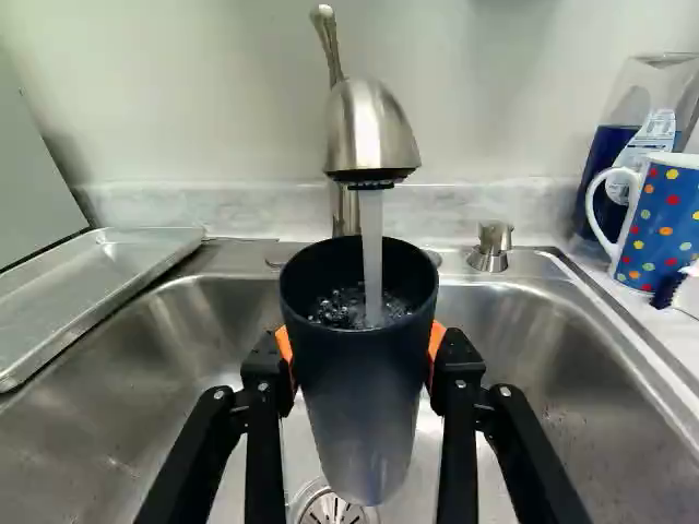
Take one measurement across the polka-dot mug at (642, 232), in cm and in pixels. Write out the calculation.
True span: about 13.5 cm
Edge pixels: (642, 173), (642, 292)
Span in the image = 292 - 173 = 119 px
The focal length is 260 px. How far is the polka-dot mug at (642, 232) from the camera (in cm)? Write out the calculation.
Distance = focal length * true span / span in the image = 260 * 13.5 / 119 = 29.5 cm
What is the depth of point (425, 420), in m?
0.377
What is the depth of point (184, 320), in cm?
37.5
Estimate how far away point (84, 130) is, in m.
0.431
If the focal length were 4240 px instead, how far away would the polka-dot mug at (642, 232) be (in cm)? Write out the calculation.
Distance = focal length * true span / span in the image = 4240 * 13.5 / 119 = 481.0 cm
